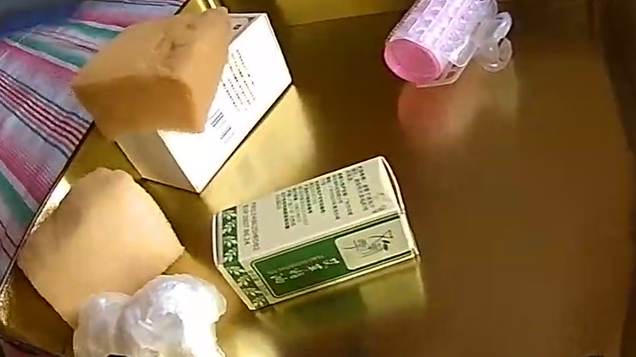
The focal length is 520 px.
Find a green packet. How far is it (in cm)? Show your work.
Pixel: (340, 225)
Edges: (218, 267), (402, 205)
Span in the image = sqrt((402 - 218)^2 + (267 - 205)^2) = 194 px
Physical span: about 7.2 cm
Depth = focal length * physical span / span in the image = 520 * 7.2 / 194 = 19.3 cm
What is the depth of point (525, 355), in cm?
17.6
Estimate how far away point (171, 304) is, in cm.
18.1
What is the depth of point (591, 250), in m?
0.193
